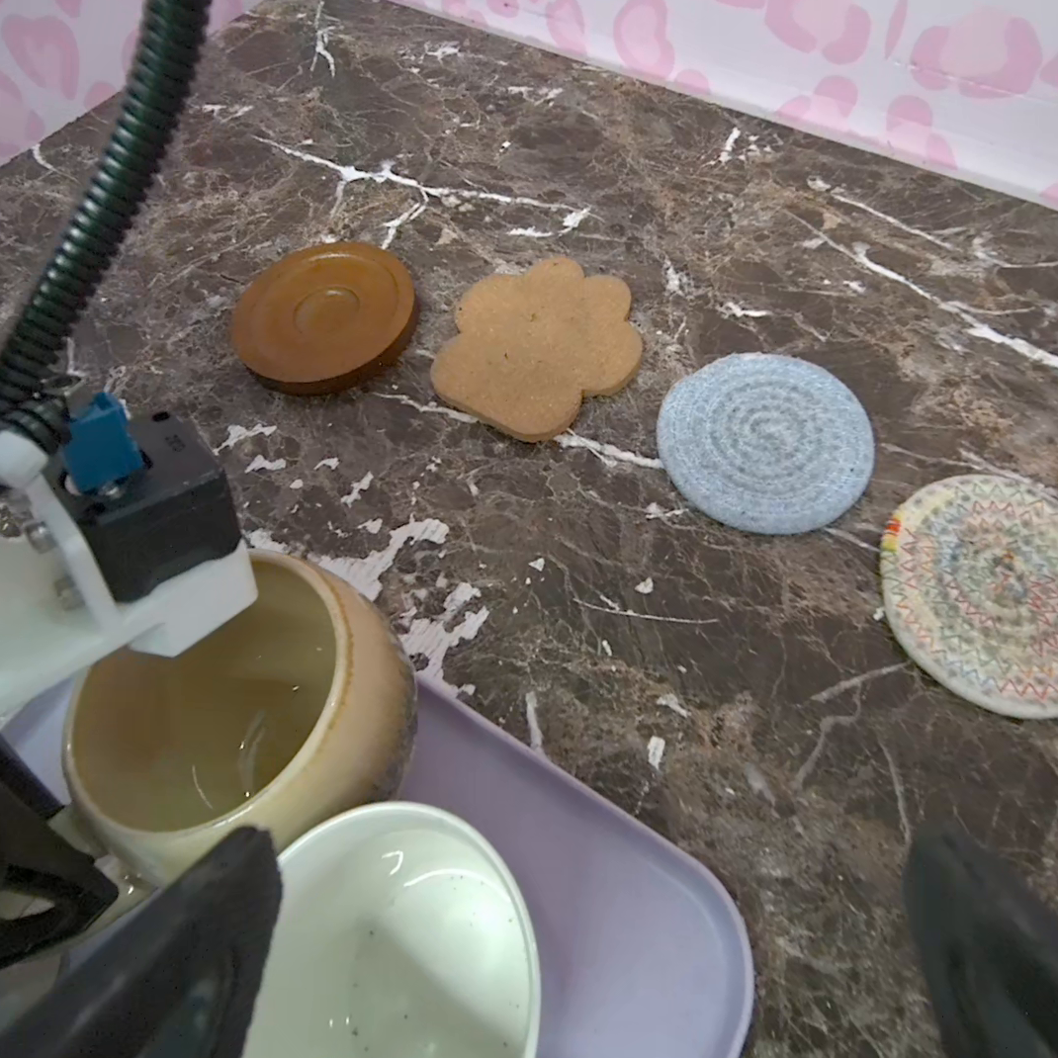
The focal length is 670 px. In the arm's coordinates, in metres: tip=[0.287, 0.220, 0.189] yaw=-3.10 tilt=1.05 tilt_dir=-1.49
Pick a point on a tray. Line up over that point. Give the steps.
Tray: at (648, 992)
Spot straight below the gripper: (614, 911)
Offset right in the picture ~ 0.010 m
Offset up in the picture ~ -0.023 m
Picture right, in the arm's axes = (cos(yaw), sin(yaw)) = (cos(-3.10), sin(-3.10)) = (-0.999, -0.042)
Picture up, in the arm's axes = (-sin(yaw), cos(yaw)) = (0.042, -0.999)
Move = offset right * picture right + offset up * picture up = 0.010 * (-0.999, -0.042) + (-0.023) * (0.042, -0.999) = (-0.011, 0.023) m
Goal = tip + move = (0.287, 0.220) + (-0.011, 0.023) = (0.276, 0.243) m
Distance to move = sqrt((-0.011)**2 + 0.023**2) = 0.025 m
Lined up before the move (within 0.02 m)? 0.025 >= 0.02, so no
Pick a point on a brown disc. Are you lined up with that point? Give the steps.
Brown disc: at (325, 312)
Spot straight below the gripper: (614, 911)
Offset right in the picture ~ -0.164 m
Offset up in the picture ~ 0.290 m
Picture right, in the arm's axes = (cos(yaw), sin(yaw)) = (cos(-3.10), sin(-3.10)) = (-0.999, -0.042)
Picture up, in the arm's axes = (-sin(yaw), cos(yaw)) = (0.042, -0.999)
Move = offset right * picture right + offset up * picture up = -0.164 * (-0.999, -0.042) + 0.290 * (0.042, -0.999) = (0.176, -0.283) m
Goal = tip + move = (0.287, 0.220) + (0.176, -0.283) = (0.463, -0.063) m
Distance to move = sqrt(0.176**2 + (-0.283)**2) = 0.333 m
Lined up (within 0.02 m)? 0.333 >= 0.02, so no
